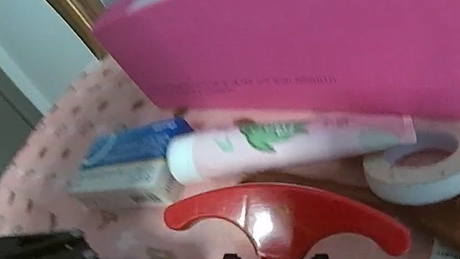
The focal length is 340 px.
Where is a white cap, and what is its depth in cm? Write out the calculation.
Pixel: (181, 164)
Opposite edges: (179, 136), (186, 184)
Size in the image = sqrt((186 - 179)**2 + (184 - 136)**2) = 49 px
Physical size ~ 3.1 cm
Depth = focal length * physical size / size in the image = 340 * 3.1 / 49 = 21.5 cm
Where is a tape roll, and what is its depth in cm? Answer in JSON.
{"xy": [443, 179], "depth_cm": 12.7}
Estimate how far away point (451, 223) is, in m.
0.128
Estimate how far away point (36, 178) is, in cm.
35.2
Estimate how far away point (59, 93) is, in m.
1.128
